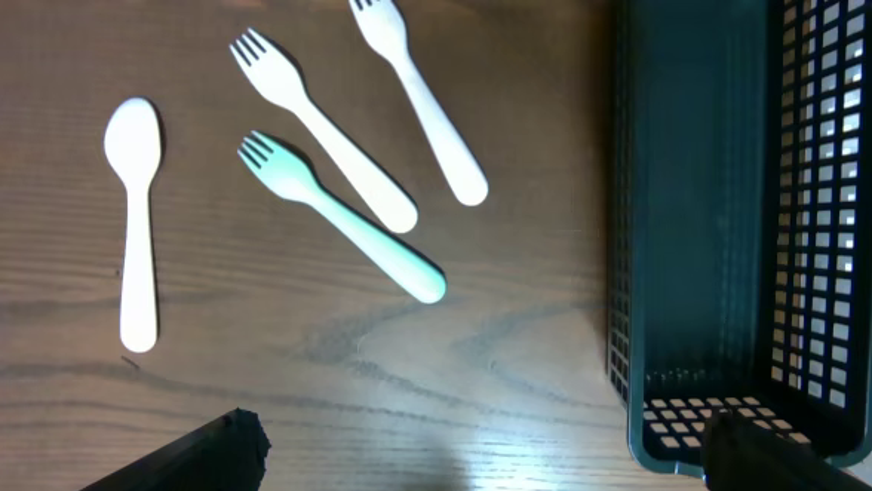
Looking at the wrist camera feed, what's the up/down separation between the white fork seen at (269, 68) and the gripper's pointing line?

0.052 m up.

How much left-right adjustment before the fingers are lined up with the white handle seen at (387, 199)?

0.057 m left.

Is the white fork seen at (269, 68) right of the gripper or left of it?

Left.

Give the vertical distance between the gripper's pointing direction and the white spoon seen at (134, 134) in the hand-mounted camera view.

0.016 m up.

Along the approach direction, how far must the gripper still advance to reach the white fork seen at (269, 68)?

0.249 m.

Approach-axis distance from fingertips to the white handle seen at (387, 199), please.

0.223 m.

